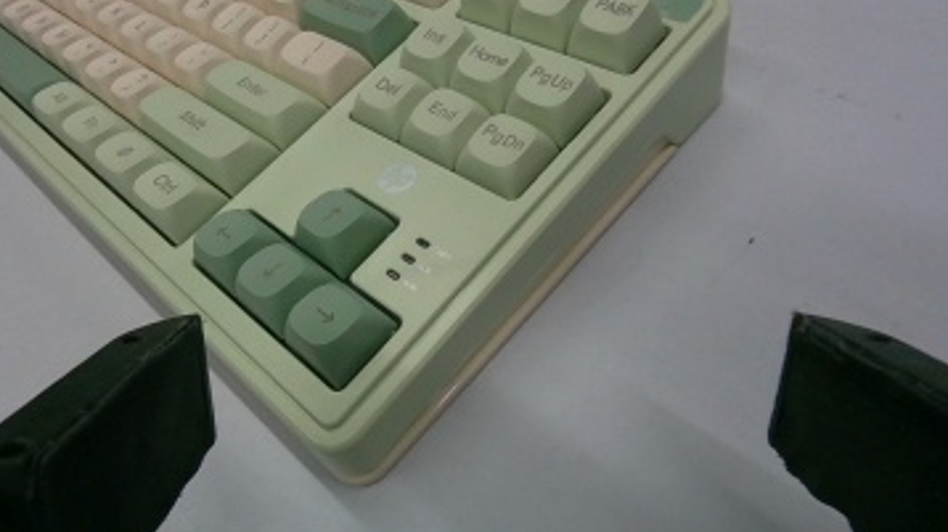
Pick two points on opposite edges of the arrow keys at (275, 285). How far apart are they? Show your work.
Actual size ≈ 1.7 cm
Edges: (251, 312), (302, 255)
Size in the image = sqrt((302 - 251)^2 + (312 - 255)^2) = 76 px
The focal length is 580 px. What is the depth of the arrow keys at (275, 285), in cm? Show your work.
Distance = focal length * actual size / size in the image = 580 * 1.7 / 76 = 13.0 cm
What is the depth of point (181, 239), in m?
0.149
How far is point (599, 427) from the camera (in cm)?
12.5
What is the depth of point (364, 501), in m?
0.125
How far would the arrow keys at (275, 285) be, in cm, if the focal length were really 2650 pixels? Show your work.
Distance = focal length * actual size / size in the image = 2650 * 1.7 / 76 = 59.3 cm
